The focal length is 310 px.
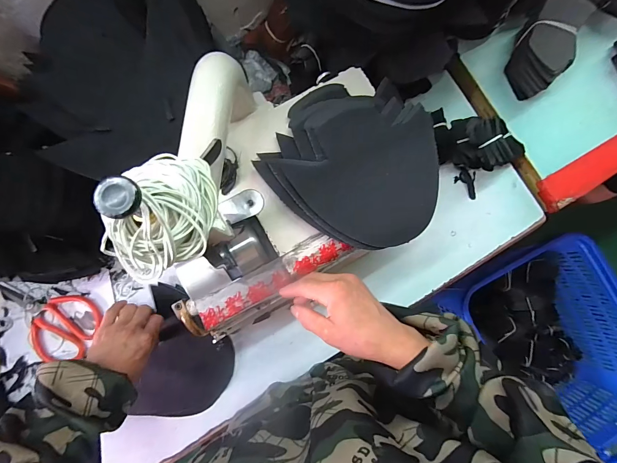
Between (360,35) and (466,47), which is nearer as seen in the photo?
(360,35)

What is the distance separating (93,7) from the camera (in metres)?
0.310

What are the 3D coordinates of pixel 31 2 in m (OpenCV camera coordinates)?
(-0.290, -0.239, 0.320)

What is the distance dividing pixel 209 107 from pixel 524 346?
4.611 feet

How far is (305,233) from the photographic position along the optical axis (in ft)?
1.272

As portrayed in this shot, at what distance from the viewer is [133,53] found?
13.35 inches

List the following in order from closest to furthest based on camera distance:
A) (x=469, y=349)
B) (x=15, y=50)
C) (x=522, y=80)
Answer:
(x=469, y=349) → (x=15, y=50) → (x=522, y=80)

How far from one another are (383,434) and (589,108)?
69.4 centimetres

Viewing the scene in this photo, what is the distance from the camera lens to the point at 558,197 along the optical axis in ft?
1.781

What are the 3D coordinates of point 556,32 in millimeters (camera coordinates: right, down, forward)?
(417, -334, 516)

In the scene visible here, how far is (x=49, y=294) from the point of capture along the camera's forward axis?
1.638 ft

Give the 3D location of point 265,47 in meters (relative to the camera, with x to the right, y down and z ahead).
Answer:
(-0.074, -0.311, 0.519)

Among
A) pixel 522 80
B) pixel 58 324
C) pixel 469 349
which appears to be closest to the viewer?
pixel 469 349

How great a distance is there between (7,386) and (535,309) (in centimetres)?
147.5

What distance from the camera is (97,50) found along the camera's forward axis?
0.327 metres

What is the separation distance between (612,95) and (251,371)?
0.829 meters

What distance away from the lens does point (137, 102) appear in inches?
14.11

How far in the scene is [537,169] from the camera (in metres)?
0.553

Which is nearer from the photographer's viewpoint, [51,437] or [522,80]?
[51,437]

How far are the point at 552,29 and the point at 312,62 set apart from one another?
0.406m

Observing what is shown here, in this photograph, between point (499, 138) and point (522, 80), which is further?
point (522, 80)

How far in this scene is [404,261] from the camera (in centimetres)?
54.2

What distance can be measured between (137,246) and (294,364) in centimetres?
38.9
